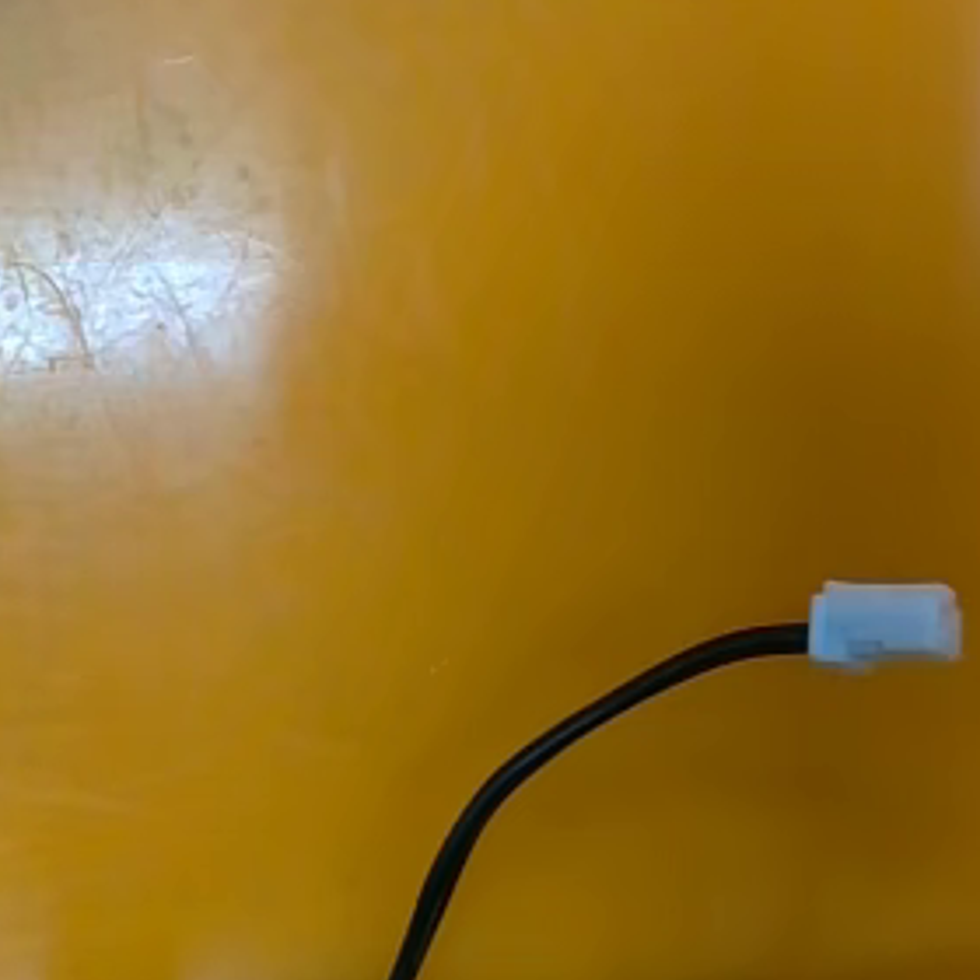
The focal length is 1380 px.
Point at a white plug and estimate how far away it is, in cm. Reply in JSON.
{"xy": [880, 624], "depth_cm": 11.0}
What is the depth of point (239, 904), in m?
0.115
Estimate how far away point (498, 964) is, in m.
0.116
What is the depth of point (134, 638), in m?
0.112
